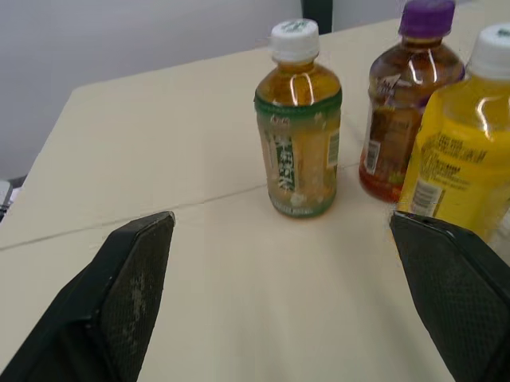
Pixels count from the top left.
Check whether the width of the amber tea is under 13 centimetres. (yes/no)
=> Yes.
The amber tea — depth? Give it in centimetres.
=> 22
Estimate the physical length of the amber tea from the picture. Give it in centimetres.
=> 15
